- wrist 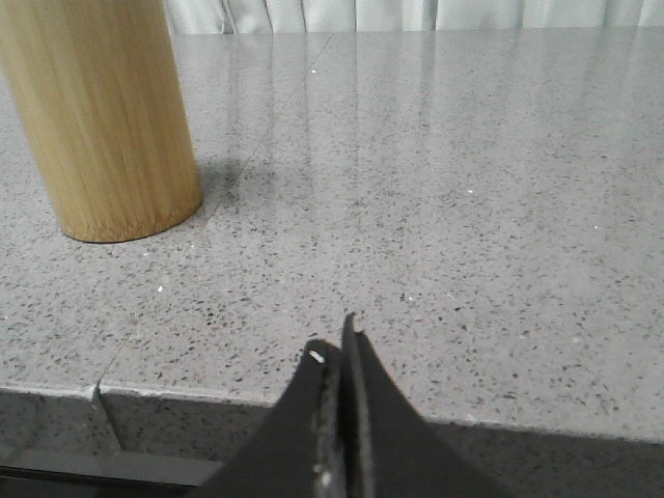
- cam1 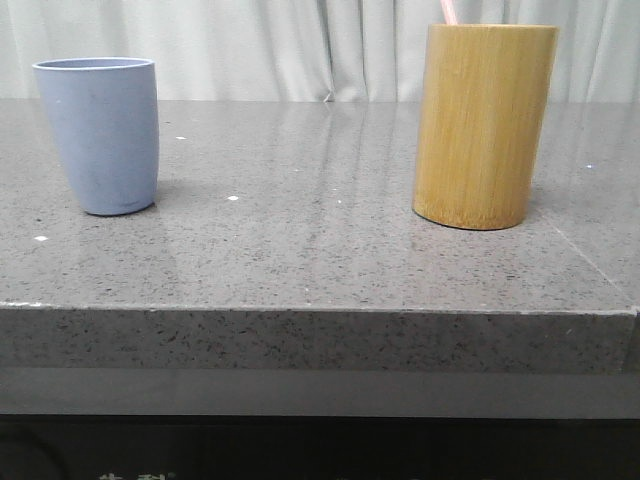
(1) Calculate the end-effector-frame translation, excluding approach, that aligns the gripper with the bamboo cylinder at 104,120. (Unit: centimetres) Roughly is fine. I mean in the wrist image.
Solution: Left 11 centimeters / up 4 centimeters.
